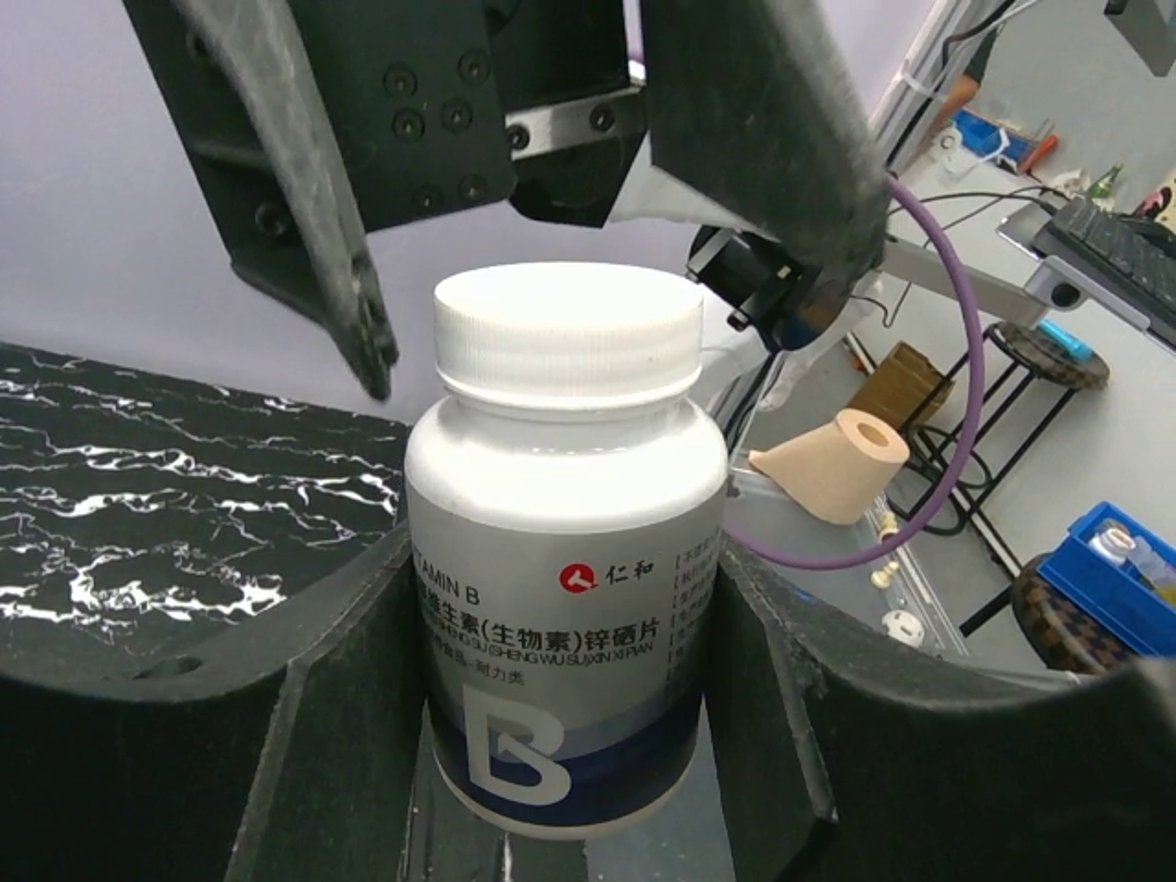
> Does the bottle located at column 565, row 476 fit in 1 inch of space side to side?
nope
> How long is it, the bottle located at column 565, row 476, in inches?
3.6 inches
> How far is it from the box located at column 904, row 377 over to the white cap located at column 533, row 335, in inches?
114.2 inches
